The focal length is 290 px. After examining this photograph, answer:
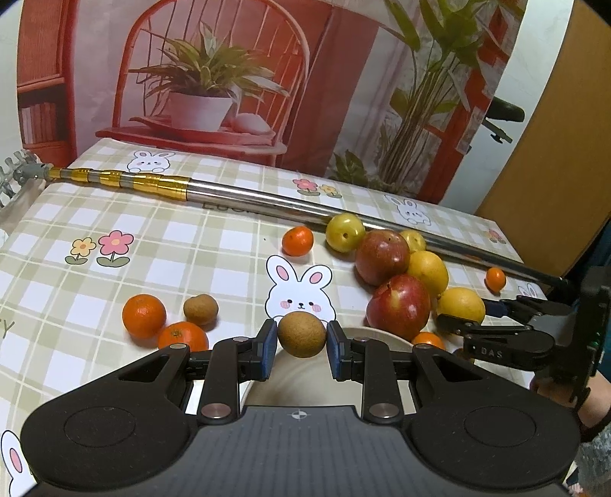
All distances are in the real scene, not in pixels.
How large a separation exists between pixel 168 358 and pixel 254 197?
0.940 ft

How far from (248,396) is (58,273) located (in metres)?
0.229

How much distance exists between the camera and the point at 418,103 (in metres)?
0.584

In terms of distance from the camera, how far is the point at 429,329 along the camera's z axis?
302mm

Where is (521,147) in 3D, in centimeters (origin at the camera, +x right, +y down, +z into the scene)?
(54.9, -27.7, 50.8)

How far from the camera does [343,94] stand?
0.563m

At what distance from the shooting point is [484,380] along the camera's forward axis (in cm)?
6.4

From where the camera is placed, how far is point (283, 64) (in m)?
0.496

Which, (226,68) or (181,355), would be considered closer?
(181,355)

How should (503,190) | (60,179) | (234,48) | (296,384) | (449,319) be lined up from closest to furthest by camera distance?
1. (296,384)
2. (449,319)
3. (60,179)
4. (234,48)
5. (503,190)

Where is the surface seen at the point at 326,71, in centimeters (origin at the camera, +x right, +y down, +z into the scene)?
(5.8, -40.4, 51.8)

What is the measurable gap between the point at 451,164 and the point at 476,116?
0.167m

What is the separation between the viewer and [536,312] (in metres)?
0.227

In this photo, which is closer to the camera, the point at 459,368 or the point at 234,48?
the point at 459,368

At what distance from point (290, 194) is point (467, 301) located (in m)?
0.287

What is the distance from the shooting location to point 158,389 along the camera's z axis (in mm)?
65

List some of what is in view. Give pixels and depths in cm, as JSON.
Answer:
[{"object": "cream plate", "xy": [280, 386], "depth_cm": 20.5}, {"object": "long metal pole", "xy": [267, 201], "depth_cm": 35.4}, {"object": "small brown round fruit", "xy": [301, 335], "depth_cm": 14.5}]

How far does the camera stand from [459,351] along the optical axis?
26.0cm
